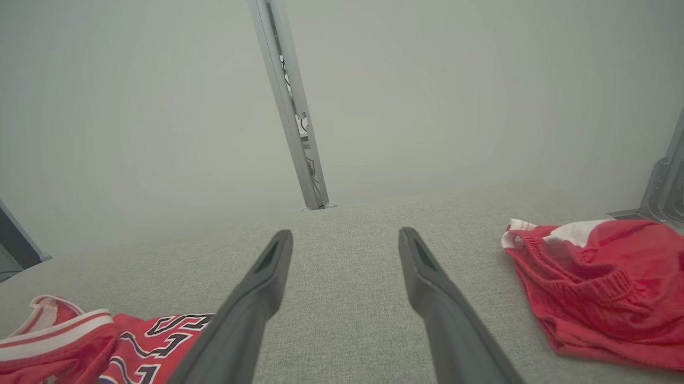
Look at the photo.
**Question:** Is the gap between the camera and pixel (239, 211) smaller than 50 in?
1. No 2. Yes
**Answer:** 2. Yes

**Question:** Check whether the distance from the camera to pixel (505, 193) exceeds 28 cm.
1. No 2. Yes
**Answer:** 2. Yes

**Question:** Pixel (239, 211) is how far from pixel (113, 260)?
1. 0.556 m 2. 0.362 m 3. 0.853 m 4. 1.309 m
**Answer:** 2. 0.362 m

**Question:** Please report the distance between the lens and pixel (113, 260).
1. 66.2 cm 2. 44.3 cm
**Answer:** 2. 44.3 cm

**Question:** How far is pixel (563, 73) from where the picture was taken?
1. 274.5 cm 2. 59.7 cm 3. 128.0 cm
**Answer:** 2. 59.7 cm

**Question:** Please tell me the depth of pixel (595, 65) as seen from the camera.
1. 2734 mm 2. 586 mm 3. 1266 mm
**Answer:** 2. 586 mm

